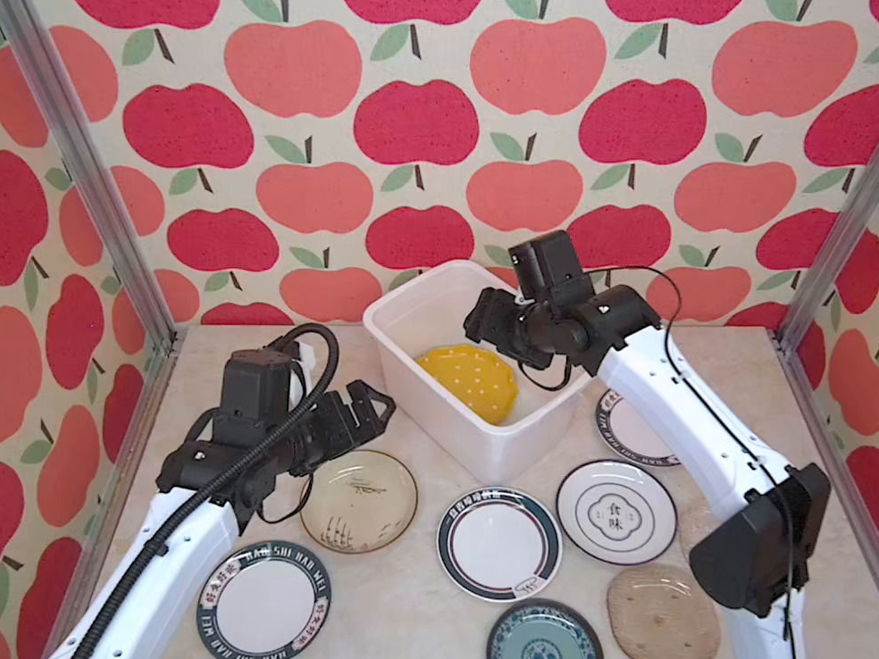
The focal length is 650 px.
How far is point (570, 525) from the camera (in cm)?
96.0
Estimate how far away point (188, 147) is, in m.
0.992
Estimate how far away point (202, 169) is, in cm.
101.9
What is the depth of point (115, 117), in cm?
95.5
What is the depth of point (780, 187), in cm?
104.7
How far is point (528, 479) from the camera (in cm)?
102.8
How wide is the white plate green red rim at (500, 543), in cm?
18.0
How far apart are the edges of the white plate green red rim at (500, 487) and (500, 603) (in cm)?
17.7
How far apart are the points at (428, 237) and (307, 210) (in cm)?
20.4
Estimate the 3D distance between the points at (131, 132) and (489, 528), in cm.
79.0
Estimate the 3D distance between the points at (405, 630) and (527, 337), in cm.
43.9
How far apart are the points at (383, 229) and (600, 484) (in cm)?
55.1
